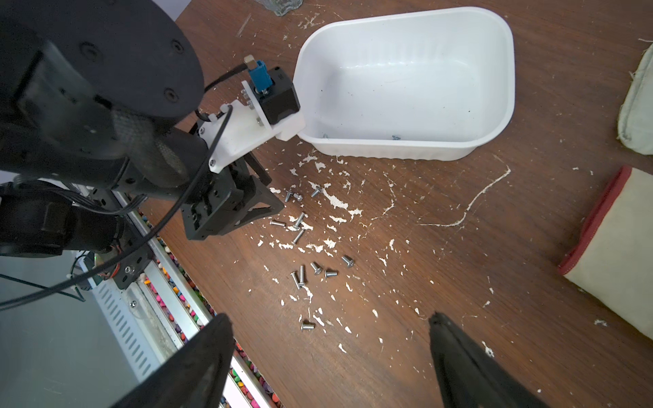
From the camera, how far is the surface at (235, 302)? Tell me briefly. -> It's about 12.5 in away.
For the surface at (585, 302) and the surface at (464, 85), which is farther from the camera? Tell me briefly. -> It's the surface at (464, 85).
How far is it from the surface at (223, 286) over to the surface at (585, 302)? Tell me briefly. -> Roughly 16.5 in in a straight line.
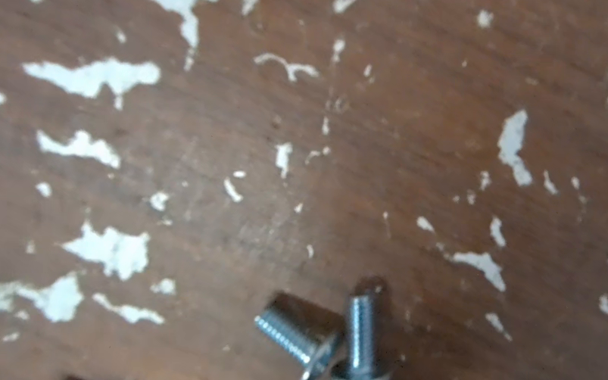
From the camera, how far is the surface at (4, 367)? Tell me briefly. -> It's about 5.0 in away.
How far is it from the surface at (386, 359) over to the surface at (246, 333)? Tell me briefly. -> Roughly 1.1 in in a straight line.
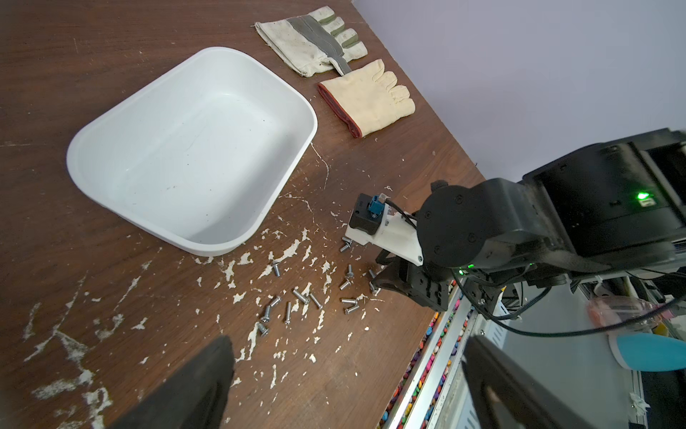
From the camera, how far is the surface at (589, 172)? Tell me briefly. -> It's about 5.9 in away.
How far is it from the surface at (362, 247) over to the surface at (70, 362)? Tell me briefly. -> Roughly 12.3 in in a straight line.
